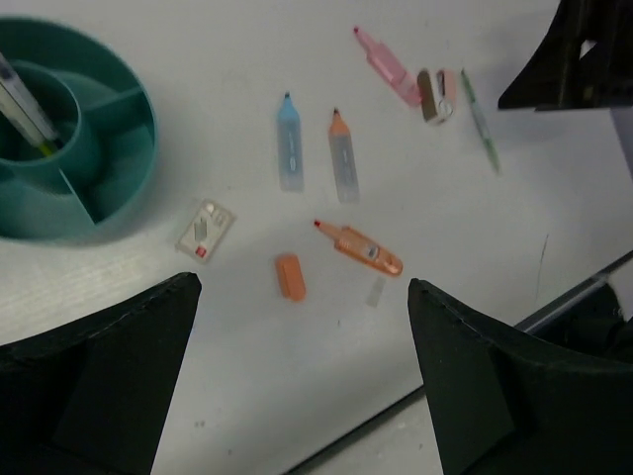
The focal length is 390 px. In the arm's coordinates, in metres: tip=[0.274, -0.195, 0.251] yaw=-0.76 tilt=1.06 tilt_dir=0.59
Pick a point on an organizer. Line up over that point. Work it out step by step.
Organizer: at (62, 195)
Going straight down, the gripper lands at: (219, 288)
Offset right in the image ≈ -0.131 m
Offset up in the image ≈ 0.071 m
Image right, in the arm's axes = (cos(yaw), sin(yaw)) = (cos(-0.76), sin(-0.76)) = (0.725, -0.689)
Image up, in the arm's axes = (-sin(yaw), cos(yaw)) = (0.689, 0.725)
Move = offset right × image right + offset up × image up = -0.131 × (0.725, -0.689) + 0.071 × (0.689, 0.725) = (-0.046, 0.142) m
New position = tip + move = (0.274, -0.195) + (-0.046, 0.142) = (0.228, -0.053) m
Length of the move = √((-0.046)² + 0.142²) = 0.149 m
Already lined up (within 0.02 m)? 0.149 ≥ 0.02, so no
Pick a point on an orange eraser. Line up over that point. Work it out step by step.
Orange eraser: at (289, 267)
Going straight down, the gripper lands at: (219, 288)
Offset right in the image ≈ 0.064 m
Offset up in the image ≈ 0.021 m
Image right, in the arm's axes = (cos(yaw), sin(yaw)) = (cos(-0.76), sin(-0.76)) = (0.725, -0.689)
Image up, in the arm's axes = (-sin(yaw), cos(yaw)) = (0.689, 0.725)
Move = offset right × image right + offset up × image up = 0.064 × (0.725, -0.689) + 0.021 × (0.689, 0.725) = (0.061, -0.029) m
New position = tip + move = (0.274, -0.195) + (0.061, -0.029) = (0.335, -0.224) m
Length of the move = √(0.061² + (-0.029)²) = 0.068 m
Already lined up (within 0.02 m)? 0.068 ≥ 0.02, so no
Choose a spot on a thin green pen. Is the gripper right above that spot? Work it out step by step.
Thin green pen: at (482, 128)
Going straight down, the gripper lands at: (219, 288)
Offset right in the image ≈ 0.323 m
Offset up in the image ≈ 0.210 m
Image right, in the arm's axes = (cos(yaw), sin(yaw)) = (cos(-0.76), sin(-0.76)) = (0.725, -0.689)
Image up, in the arm's axes = (-sin(yaw), cos(yaw)) = (0.689, 0.725)
Move = offset right × image right + offset up × image up = 0.323 × (0.725, -0.689) + 0.210 × (0.689, 0.725) = (0.379, -0.070) m
New position = tip + move = (0.274, -0.195) + (0.379, -0.070) = (0.653, -0.265) m
Length of the move = √(0.379² + (-0.070)²) = 0.385 m
Lined up (within 0.02 m)? 0.385 ≥ 0.02, so no
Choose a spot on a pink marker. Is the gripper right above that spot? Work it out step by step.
Pink marker: at (381, 58)
Going straight down, the gripper lands at: (219, 288)
Offset right in the image ≈ 0.168 m
Offset up in the image ≈ 0.265 m
Image right, in the arm's axes = (cos(yaw), sin(yaw)) = (cos(-0.76), sin(-0.76)) = (0.725, -0.689)
Image up, in the arm's axes = (-sin(yaw), cos(yaw)) = (0.689, 0.725)
Move = offset right × image right + offset up × image up = 0.168 × (0.725, -0.689) + 0.265 × (0.689, 0.725) = (0.304, 0.076) m
New position = tip + move = (0.274, -0.195) + (0.304, 0.076) = (0.578, -0.119) m
Length of the move = √(0.304² + 0.076²) = 0.313 m
Lined up (within 0.02 m)? 0.313 ≥ 0.02, so no
